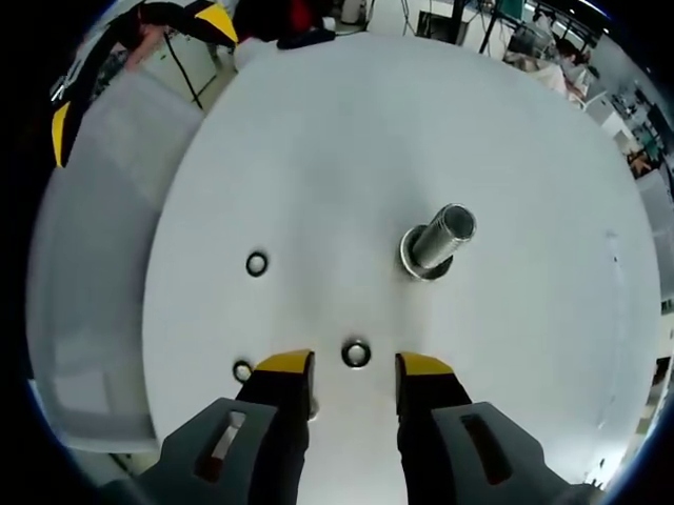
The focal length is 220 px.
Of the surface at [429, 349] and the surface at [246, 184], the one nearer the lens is the surface at [429, 349].
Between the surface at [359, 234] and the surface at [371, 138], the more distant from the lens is the surface at [371, 138].
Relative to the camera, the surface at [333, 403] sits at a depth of 4.9 inches.
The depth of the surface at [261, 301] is 5.7 inches.
